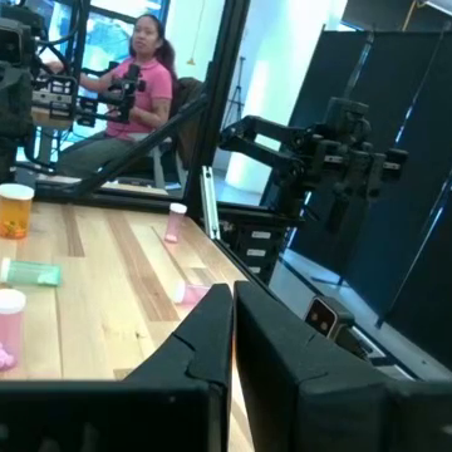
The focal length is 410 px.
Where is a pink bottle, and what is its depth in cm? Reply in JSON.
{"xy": [5, 300], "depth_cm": 31.4}
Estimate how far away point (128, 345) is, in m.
0.396
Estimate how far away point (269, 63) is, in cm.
396.2
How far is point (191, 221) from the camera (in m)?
0.808
